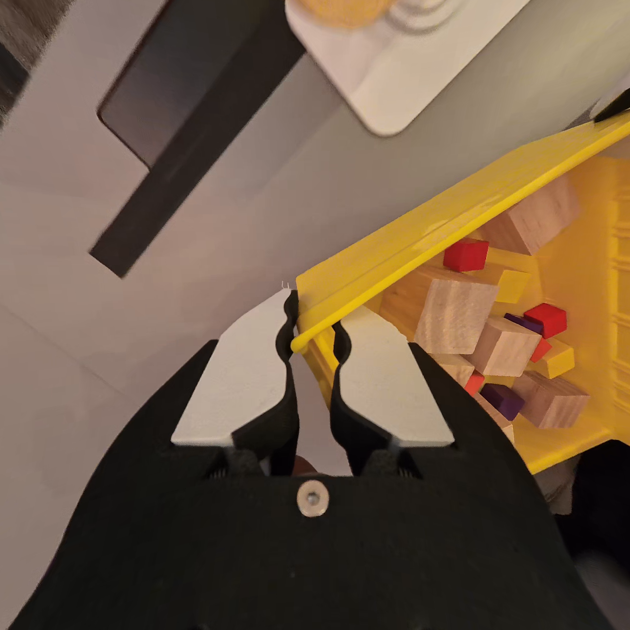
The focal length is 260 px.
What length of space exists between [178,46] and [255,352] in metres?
0.354

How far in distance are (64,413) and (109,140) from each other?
1.288 feet

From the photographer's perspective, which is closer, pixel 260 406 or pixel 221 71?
pixel 260 406

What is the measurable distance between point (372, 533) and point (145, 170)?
1.253ft

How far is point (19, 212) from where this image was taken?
0.314 metres

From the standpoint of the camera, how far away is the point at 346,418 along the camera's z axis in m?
0.069

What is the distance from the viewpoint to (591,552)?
1.271ft

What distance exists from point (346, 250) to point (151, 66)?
29.4cm

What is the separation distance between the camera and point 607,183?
155 mm

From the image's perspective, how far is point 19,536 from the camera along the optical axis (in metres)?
0.487

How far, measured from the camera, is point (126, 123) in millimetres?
286

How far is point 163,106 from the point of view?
0.281 m

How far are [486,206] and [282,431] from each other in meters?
0.115

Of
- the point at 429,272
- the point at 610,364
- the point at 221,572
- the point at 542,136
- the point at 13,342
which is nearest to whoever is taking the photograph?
the point at 221,572

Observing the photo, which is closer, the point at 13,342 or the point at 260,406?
the point at 260,406

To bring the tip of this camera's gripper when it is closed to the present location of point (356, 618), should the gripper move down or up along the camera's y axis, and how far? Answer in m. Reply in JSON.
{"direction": "down", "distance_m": 0.052}

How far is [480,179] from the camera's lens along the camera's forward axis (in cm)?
15.8

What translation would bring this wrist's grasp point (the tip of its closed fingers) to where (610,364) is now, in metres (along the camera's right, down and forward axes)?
(0.242, 0.051, 0.074)

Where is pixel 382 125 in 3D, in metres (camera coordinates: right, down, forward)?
(0.071, -0.201, 0.281)

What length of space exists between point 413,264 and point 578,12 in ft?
1.241

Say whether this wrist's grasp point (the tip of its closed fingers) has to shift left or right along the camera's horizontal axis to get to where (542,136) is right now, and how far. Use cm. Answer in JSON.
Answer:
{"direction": "right", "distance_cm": 24.5}

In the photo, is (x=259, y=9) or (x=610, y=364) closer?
(x=610, y=364)

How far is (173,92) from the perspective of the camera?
277mm

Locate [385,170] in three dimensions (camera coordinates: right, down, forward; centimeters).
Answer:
(7.9, -16.3, 29.7)

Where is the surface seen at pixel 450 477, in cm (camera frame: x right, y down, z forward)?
(2.8, 3.4, 5.6)

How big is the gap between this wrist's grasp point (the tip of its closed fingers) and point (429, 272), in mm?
84

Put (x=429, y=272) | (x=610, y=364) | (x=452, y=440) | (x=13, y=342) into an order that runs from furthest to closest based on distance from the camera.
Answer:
(x=13, y=342)
(x=610, y=364)
(x=429, y=272)
(x=452, y=440)
